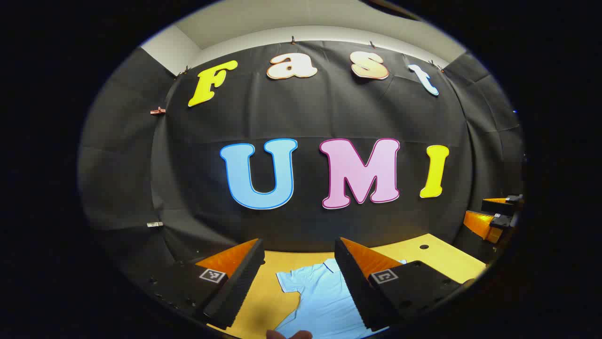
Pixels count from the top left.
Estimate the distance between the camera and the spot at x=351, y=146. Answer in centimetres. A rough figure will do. 59
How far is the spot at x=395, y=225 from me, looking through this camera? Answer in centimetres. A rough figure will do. 61
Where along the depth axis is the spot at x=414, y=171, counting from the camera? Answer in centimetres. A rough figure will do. 57
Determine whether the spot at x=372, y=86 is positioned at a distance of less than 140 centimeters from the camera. Yes.
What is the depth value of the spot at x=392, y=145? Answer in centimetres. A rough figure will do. 57
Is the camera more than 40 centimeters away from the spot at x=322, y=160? Yes.
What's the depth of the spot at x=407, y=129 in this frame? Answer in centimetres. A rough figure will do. 55
